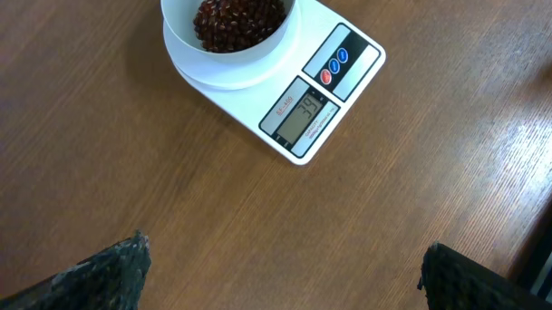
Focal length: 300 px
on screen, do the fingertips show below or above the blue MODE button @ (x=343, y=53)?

In the frame, the fingertips are below the blue MODE button @ (x=343, y=53).

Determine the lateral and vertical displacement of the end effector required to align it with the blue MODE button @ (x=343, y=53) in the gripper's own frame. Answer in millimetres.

Move the gripper 55 mm right and 30 mm up.

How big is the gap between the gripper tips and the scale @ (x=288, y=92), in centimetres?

It measures 22.7 cm.

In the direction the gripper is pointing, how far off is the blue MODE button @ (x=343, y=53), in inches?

9.8 in more.

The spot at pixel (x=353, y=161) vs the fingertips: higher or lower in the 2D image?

In the 2D image, the spot at pixel (x=353, y=161) appears higher than the fingertips.

